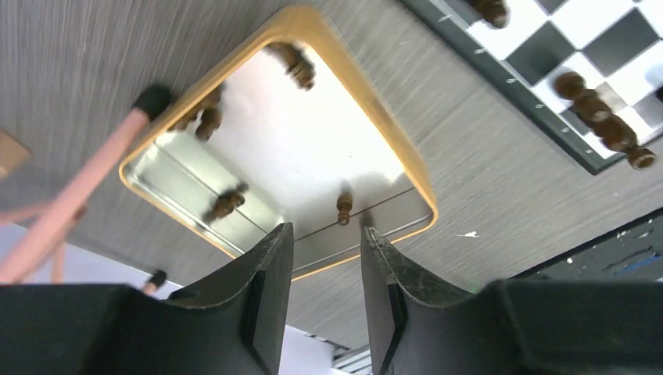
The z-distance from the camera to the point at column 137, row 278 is 454 millimeters.
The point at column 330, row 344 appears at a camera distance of 617 millimeters.
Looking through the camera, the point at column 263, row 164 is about 305 millimeters away.
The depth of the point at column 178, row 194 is 294 millimeters.
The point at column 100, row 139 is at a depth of 298 millimeters.
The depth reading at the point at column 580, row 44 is 204 millimeters.
